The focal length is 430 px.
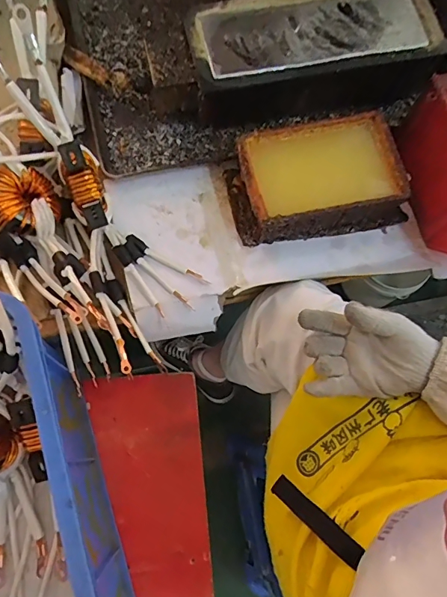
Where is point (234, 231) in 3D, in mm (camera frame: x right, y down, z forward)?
(13, -89, 598)

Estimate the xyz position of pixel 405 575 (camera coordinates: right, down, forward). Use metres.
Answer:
(0.110, 0.168, 0.249)

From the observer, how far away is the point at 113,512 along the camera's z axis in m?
0.534

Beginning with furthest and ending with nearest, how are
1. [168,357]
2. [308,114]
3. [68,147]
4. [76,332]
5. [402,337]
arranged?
[168,357], [308,114], [76,332], [68,147], [402,337]

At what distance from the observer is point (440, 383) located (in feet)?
1.489

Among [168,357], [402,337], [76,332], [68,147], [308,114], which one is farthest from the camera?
[168,357]

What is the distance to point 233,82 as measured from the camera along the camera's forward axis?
591 mm

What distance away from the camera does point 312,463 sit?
1.661ft

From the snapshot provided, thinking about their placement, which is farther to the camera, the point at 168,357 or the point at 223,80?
the point at 168,357

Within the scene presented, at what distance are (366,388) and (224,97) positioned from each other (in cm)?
42.4

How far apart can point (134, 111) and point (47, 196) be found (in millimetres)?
193

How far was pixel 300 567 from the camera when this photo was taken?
0.446 m

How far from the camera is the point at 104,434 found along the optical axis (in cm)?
56.5

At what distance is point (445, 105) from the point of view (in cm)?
56.3

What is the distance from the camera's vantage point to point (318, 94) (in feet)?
2.083

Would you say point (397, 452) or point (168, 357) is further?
point (168, 357)

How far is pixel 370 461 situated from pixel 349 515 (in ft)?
0.200

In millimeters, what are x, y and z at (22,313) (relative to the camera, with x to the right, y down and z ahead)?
(-206, 16, 424)

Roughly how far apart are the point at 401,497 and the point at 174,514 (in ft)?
0.938

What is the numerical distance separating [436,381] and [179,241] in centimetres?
35.6

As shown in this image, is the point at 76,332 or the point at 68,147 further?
the point at 76,332

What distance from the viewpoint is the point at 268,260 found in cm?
59.5

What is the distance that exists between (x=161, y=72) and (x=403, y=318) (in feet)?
1.428
